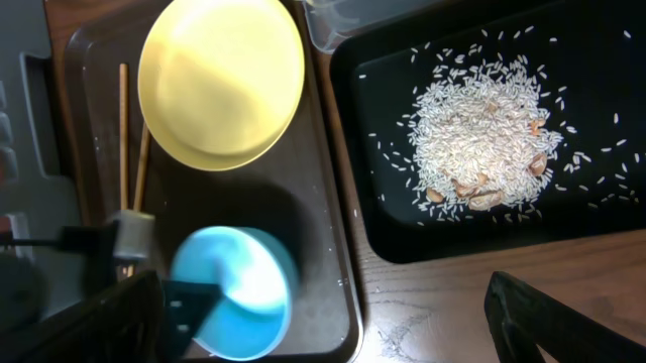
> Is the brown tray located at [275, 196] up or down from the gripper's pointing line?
Down.
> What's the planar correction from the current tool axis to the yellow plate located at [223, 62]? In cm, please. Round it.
10 centimeters left, 4 centimeters up.
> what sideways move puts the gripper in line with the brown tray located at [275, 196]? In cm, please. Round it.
5 centimeters left.
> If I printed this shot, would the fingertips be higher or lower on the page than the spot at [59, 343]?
Higher.
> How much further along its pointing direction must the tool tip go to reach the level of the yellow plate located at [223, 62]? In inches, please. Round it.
11 inches.
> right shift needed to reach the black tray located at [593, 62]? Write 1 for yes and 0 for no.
1
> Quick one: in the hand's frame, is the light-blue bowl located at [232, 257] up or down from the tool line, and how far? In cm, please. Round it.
13 centimeters down.
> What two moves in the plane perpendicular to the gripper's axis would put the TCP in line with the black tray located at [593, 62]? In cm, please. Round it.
21 centimeters right, 5 centimeters up.
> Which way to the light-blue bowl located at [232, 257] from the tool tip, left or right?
Left.
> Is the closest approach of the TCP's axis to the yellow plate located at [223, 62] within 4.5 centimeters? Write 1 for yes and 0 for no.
0
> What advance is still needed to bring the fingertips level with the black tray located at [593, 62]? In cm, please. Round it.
19 centimeters.
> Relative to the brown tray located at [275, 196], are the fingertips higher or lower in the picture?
Lower.
